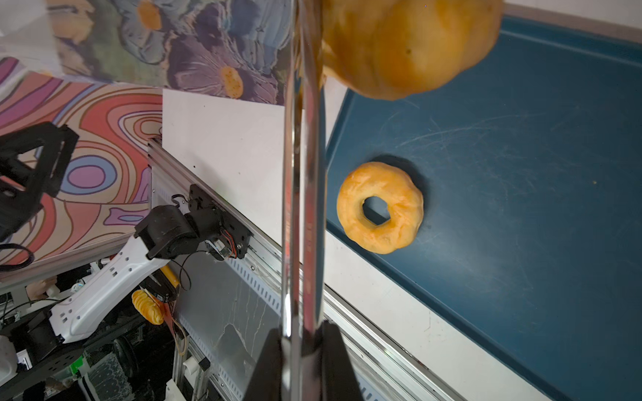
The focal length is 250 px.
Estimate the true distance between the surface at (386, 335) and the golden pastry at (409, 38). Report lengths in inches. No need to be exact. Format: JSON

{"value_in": 15}

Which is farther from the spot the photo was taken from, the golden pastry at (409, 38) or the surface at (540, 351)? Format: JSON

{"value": "surface at (540, 351)"}

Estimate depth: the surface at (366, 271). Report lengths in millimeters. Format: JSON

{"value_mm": 367}

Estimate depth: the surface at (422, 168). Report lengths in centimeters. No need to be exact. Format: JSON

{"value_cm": 29}

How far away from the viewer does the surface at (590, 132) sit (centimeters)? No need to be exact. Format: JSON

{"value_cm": 22}

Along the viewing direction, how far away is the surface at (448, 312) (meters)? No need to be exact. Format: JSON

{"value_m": 0.31}

